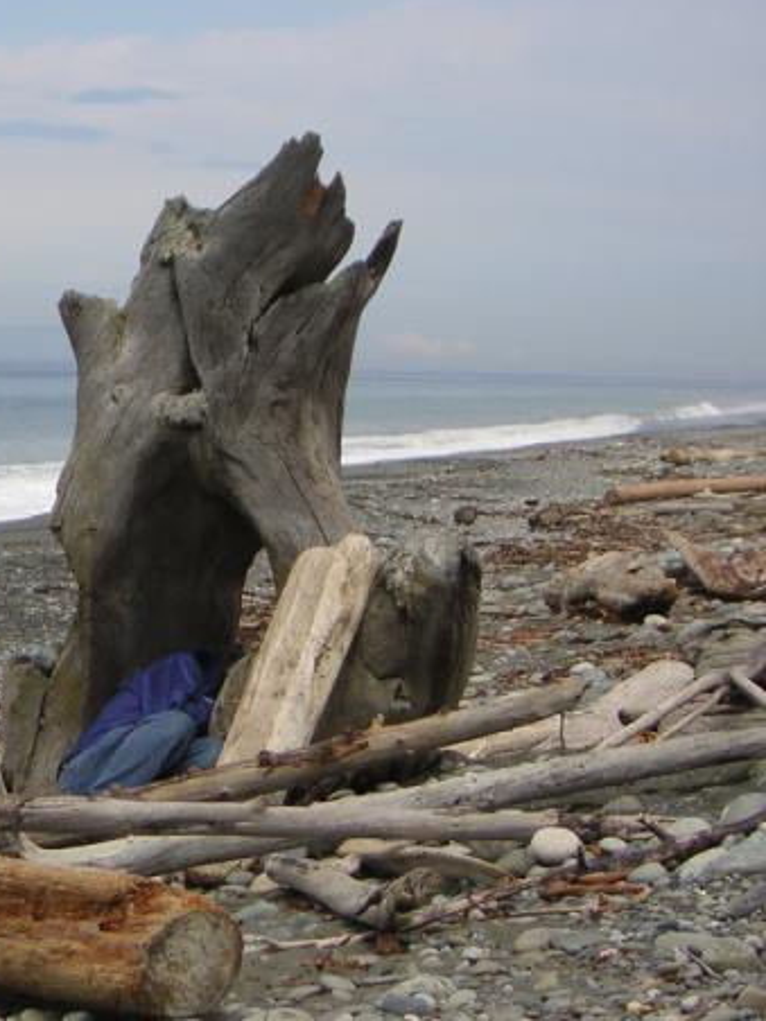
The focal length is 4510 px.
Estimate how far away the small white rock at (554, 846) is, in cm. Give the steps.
Edges: (527, 845), (582, 845)
Real size ≈ 17.0 cm
Apparent size = 582 − 527 = 55 px
Distance = focal length × real size ÷ apparent size = 4510 × 17.0 ÷ 55 = 1394.0 cm
